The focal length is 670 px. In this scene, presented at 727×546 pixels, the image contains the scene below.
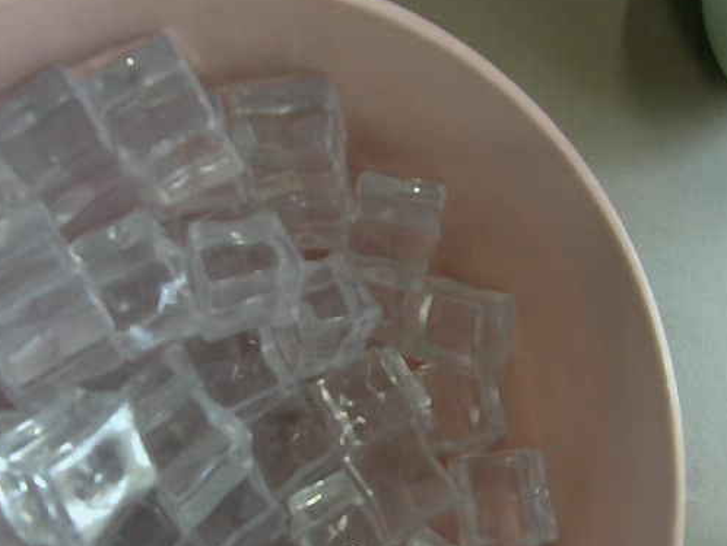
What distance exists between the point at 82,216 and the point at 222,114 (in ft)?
0.13

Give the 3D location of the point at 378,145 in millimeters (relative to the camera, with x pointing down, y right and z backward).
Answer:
(-33, 4, -175)

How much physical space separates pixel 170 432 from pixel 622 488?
0.363 ft

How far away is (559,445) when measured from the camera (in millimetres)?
181

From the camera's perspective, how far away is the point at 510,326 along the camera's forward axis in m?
0.18

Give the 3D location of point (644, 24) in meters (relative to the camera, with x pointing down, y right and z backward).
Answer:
(-0.111, 0.125, -0.307)

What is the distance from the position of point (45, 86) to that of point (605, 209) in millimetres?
121

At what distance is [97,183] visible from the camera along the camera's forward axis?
0.465 feet

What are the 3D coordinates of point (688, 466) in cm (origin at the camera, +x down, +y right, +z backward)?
(8.7, 14.5, -31.0)

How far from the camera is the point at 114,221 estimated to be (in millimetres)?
149

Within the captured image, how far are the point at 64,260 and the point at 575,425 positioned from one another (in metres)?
0.13

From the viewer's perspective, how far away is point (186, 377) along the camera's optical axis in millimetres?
153

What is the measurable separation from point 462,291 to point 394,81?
0.184ft

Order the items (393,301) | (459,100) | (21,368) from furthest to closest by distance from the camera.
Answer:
(393,301) → (459,100) → (21,368)

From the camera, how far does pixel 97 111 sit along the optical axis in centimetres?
13.7

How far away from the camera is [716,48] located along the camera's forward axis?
30.6 cm

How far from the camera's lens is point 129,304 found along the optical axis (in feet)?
0.48

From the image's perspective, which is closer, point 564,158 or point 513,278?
point 564,158

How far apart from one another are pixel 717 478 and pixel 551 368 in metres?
0.19

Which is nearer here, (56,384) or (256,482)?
(56,384)

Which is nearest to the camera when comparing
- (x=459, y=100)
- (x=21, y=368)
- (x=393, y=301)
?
(x=21, y=368)

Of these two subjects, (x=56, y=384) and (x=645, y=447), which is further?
(x=645, y=447)

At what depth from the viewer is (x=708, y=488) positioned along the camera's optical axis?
12.46 inches
